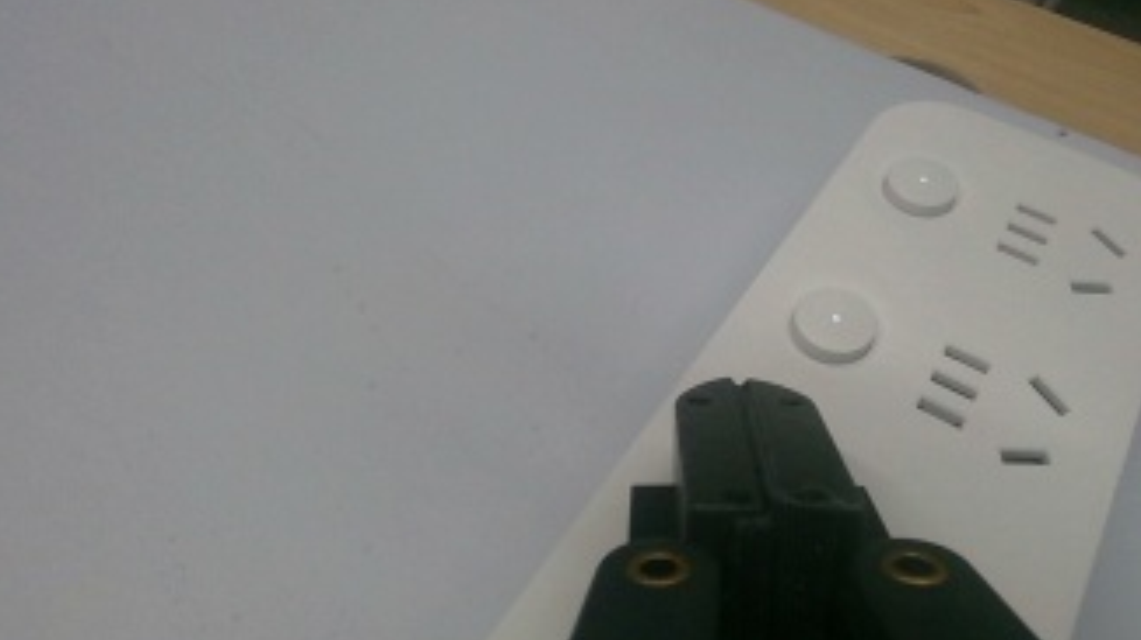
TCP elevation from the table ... 3 cm
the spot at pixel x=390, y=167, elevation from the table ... 0 cm
